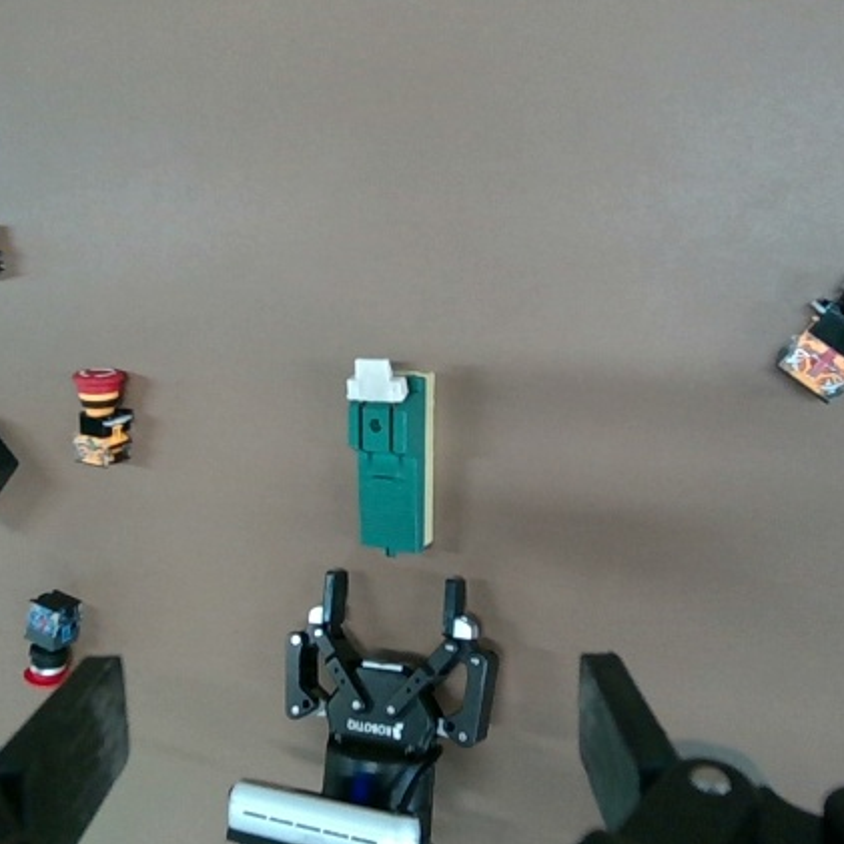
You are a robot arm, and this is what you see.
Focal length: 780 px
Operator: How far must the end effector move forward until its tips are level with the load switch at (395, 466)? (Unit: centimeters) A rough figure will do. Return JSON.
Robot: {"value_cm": 34}
